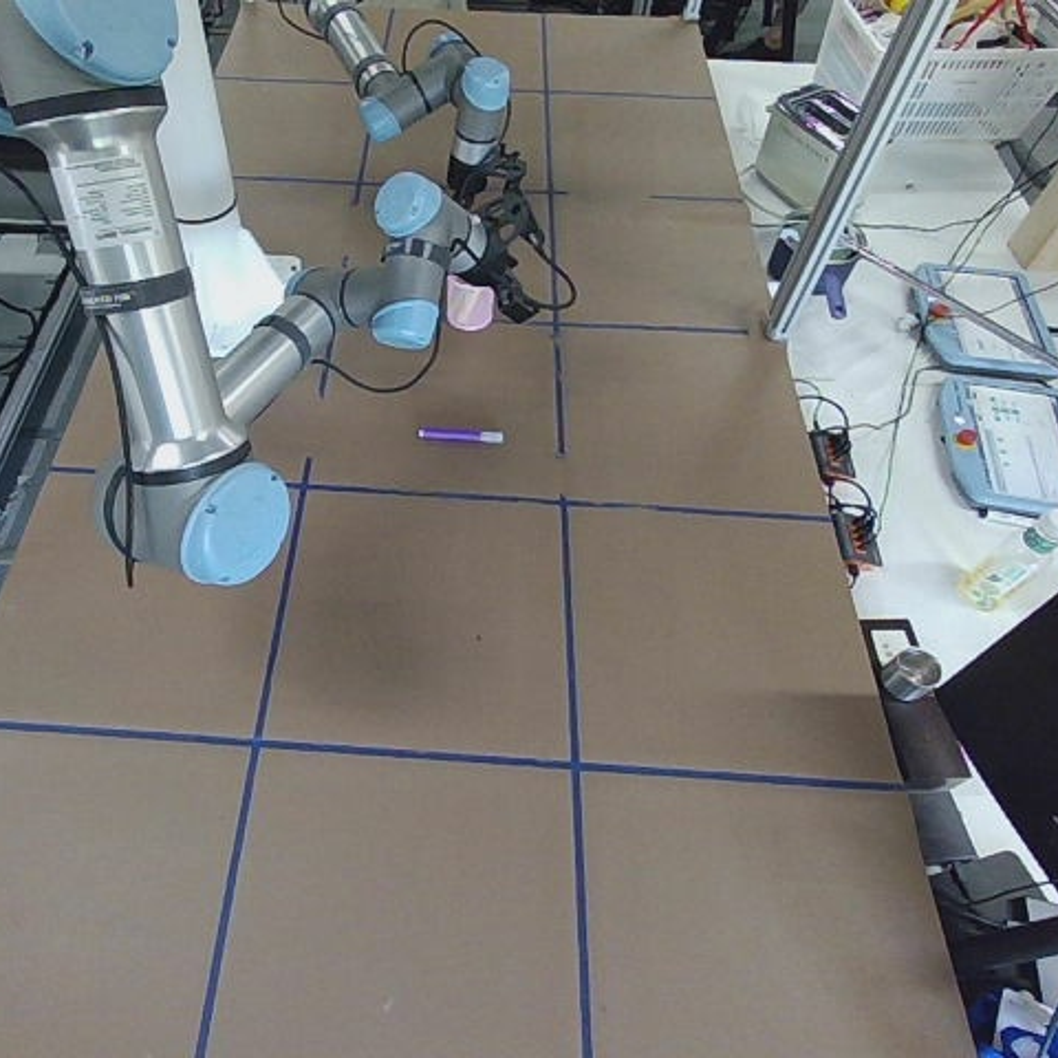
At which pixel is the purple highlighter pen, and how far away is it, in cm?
(450, 435), 130.7 cm
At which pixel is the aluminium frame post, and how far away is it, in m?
(920, 38), 1.015 m
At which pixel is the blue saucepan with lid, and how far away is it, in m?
(840, 265), 1.640 m
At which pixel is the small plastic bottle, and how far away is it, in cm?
(997, 576), 119.2 cm
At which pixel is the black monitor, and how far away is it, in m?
(1034, 706), 0.852 m
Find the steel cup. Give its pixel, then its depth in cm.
(913, 675), 109.3 cm
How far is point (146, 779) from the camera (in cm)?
100.1
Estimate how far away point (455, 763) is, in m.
1.011
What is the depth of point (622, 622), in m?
1.127
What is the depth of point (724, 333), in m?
1.454
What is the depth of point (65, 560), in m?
1.183
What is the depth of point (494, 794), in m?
0.990
